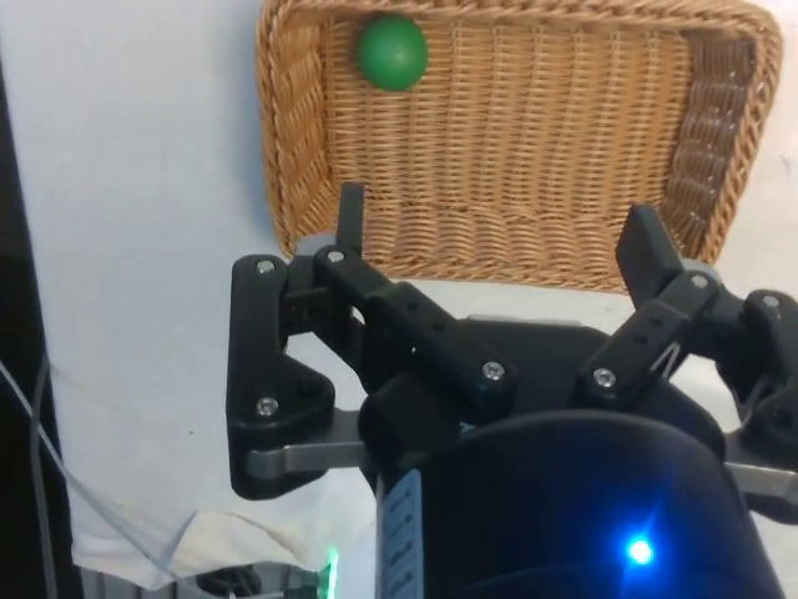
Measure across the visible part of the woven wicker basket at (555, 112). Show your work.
Real size ≈ 29.8 cm
Edges: (263, 144), (757, 144)
Size in pixels = 757 − 263 = 494 px
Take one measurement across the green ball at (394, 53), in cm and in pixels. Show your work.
Real size ≈ 4.1 cm
Edges: (358, 53), (427, 53)
Size in pixels = 427 − 358 = 69 px
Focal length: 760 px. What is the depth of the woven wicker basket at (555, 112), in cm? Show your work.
Distance from the camera = focal length × real size / size in pixels = 760 × 29.8 / 494 = 45.8 cm
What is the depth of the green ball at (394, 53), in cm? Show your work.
Distance from the camera = focal length × real size / size in pixels = 760 × 4.1 / 69 = 45.2 cm
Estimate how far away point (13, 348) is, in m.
0.651
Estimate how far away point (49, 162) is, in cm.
54.7
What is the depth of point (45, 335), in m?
0.637
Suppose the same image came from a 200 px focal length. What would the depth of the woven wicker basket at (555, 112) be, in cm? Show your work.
Distance from the camera = focal length × real size / size in pixels = 200 × 29.8 / 494 = 12.1 cm
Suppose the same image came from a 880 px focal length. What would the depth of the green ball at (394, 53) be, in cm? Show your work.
Distance from the camera = focal length × real size / size in pixels = 880 × 4.1 / 69 = 52.3 cm
